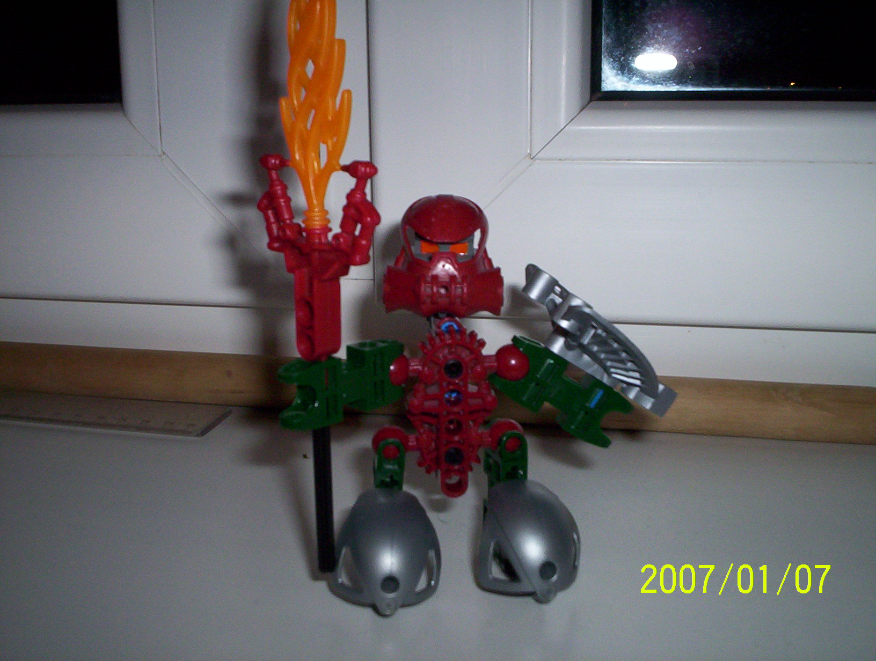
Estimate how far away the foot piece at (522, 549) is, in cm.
25.6
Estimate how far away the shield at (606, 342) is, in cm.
25.9
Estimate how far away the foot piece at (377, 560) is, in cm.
25.2
